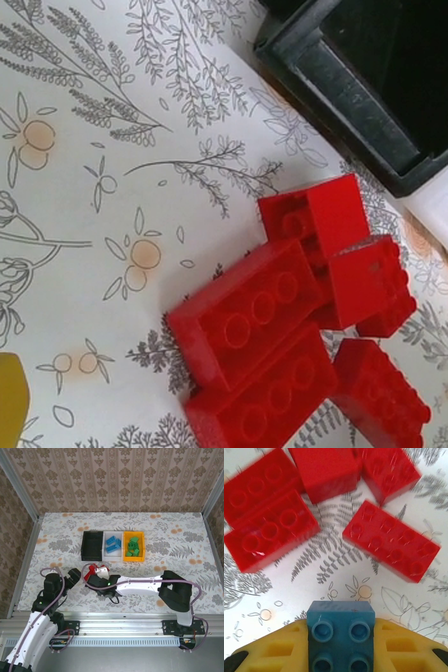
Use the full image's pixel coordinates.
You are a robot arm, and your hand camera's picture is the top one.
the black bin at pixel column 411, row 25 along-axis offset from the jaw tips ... 11.7in
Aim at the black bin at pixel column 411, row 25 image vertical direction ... Up
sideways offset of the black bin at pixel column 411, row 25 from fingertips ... Right: 4.1in
